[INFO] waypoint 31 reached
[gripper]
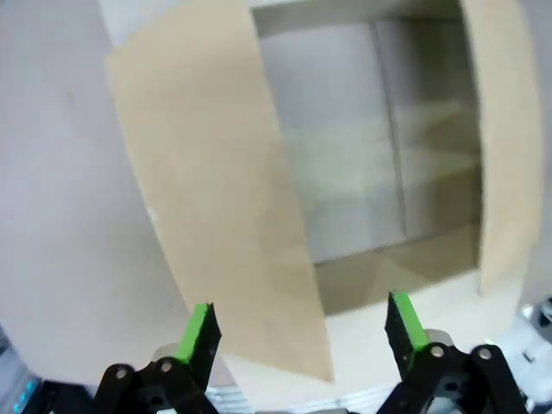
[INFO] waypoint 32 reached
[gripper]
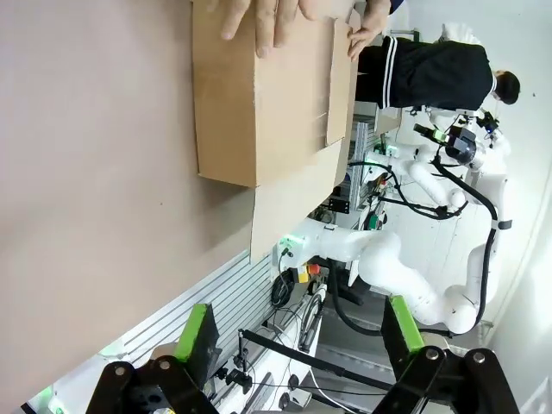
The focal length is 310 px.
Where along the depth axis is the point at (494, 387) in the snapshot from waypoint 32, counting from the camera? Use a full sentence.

The point at (494, 387) in the snapshot from waypoint 32 appears at a camera distance of 67 mm.

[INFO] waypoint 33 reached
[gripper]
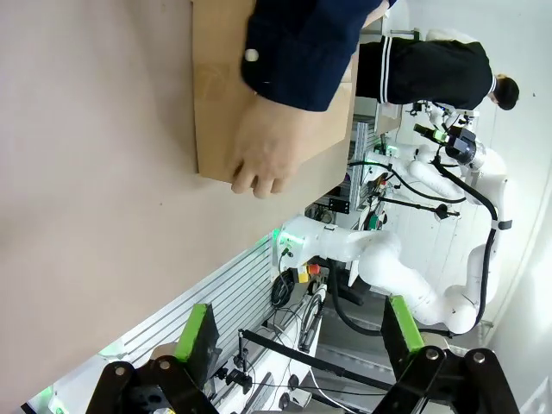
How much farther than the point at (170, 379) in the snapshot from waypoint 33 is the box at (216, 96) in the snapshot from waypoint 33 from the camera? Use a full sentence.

The distance from the camera to the box at (216, 96) in the snapshot from waypoint 33 exceeds that to the point at (170, 379) in the snapshot from waypoint 33 by 234 mm.

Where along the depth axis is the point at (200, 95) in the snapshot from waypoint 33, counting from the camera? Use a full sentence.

Along the camera's viewing axis, the point at (200, 95) in the snapshot from waypoint 33 is 335 mm out.

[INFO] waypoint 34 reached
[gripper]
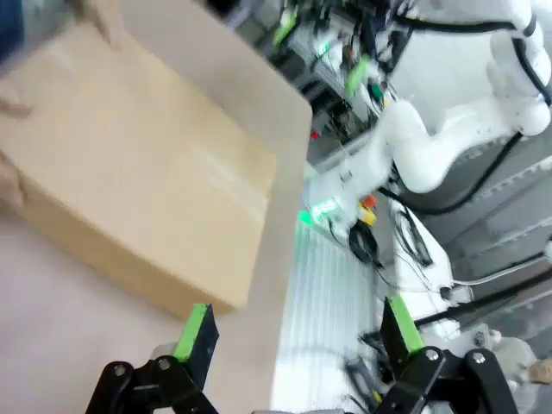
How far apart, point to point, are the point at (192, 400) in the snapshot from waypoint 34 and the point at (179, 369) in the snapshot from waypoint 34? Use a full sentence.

A straight line from the point at (192, 400) in the snapshot from waypoint 34 to the point at (179, 369) in the snapshot from waypoint 34 would be 15 mm long.

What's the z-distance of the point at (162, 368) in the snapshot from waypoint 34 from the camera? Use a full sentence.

Relative to the camera, the point at (162, 368) in the snapshot from waypoint 34 sits at a depth of 94 mm.

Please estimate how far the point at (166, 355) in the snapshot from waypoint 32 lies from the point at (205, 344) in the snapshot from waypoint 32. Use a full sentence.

distance from the point at (166, 355) in the snapshot from waypoint 32 to the point at (205, 344) in the snapshot from waypoint 32 is roughly 24 mm

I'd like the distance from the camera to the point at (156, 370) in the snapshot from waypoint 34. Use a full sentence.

Relative to the camera, the point at (156, 370) in the snapshot from waypoint 34 sits at a depth of 94 mm.

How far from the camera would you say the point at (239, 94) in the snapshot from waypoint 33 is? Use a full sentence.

The depth at the point at (239, 94) in the snapshot from waypoint 33 is 302 mm.

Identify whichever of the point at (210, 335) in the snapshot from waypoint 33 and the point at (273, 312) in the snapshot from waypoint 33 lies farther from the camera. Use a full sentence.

Comparing how far the point at (210, 335) in the snapshot from waypoint 33 and the point at (273, 312) in the snapshot from waypoint 33 are from the camera, the farther is the point at (273, 312) in the snapshot from waypoint 33.

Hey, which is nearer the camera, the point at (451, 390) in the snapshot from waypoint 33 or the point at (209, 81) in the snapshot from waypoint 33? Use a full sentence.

Comparing how far the point at (451, 390) in the snapshot from waypoint 33 and the point at (209, 81) in the snapshot from waypoint 33 are from the camera, the nearer is the point at (451, 390) in the snapshot from waypoint 33.

